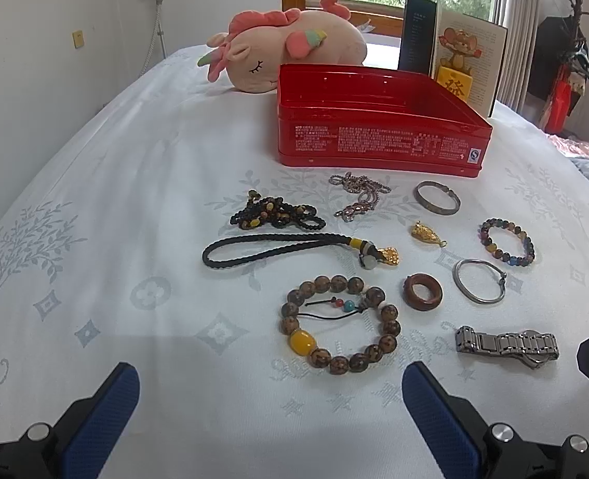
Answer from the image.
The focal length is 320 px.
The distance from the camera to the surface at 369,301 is 8.1 in.
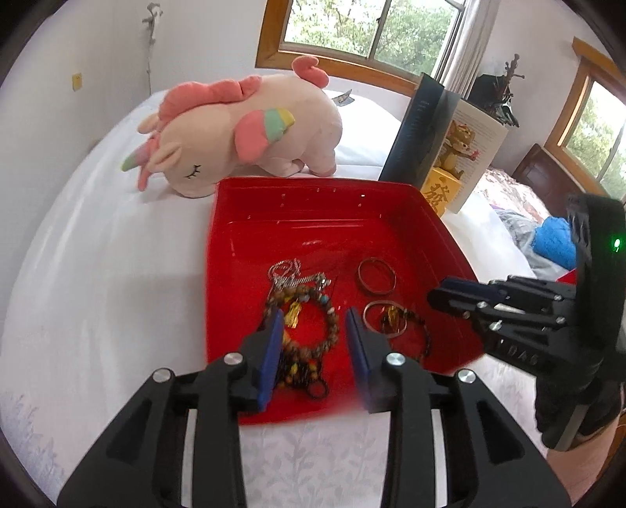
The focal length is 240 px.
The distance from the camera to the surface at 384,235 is 12.7 in.
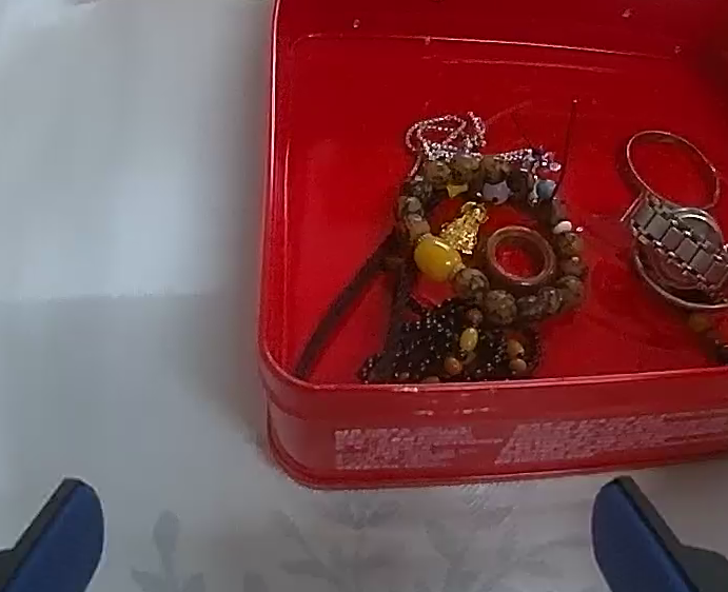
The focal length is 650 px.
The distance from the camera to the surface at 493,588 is 6.8 in.
